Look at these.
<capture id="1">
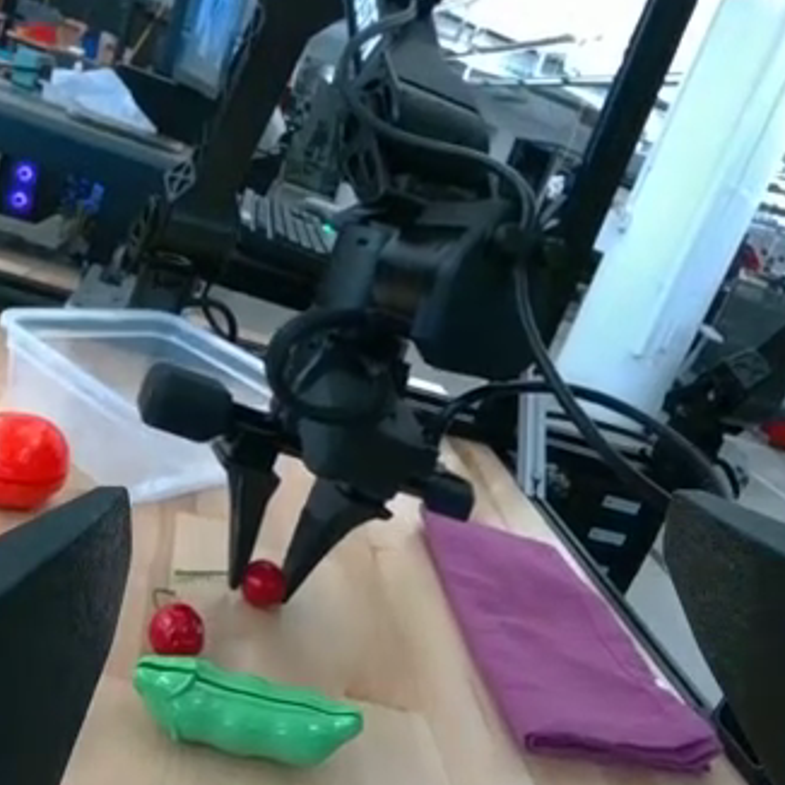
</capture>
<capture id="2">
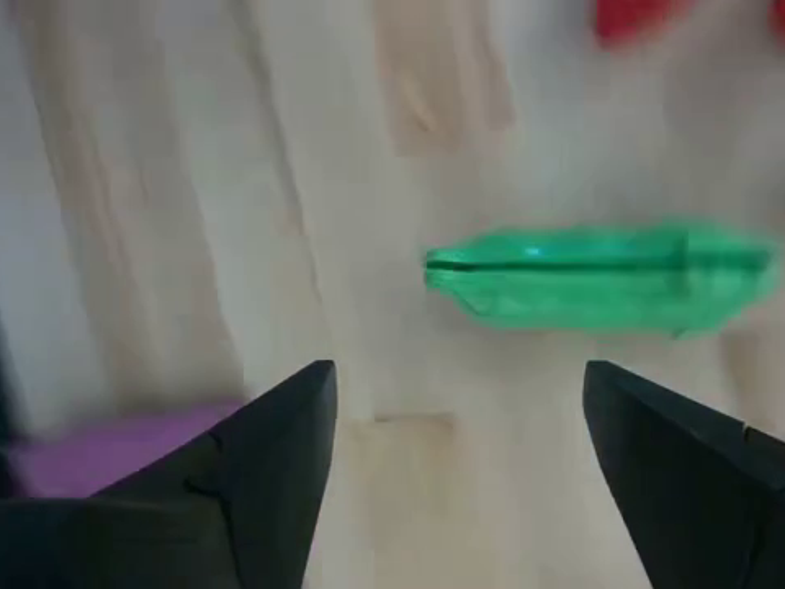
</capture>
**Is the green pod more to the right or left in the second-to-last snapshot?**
left

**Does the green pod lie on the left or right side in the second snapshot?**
right

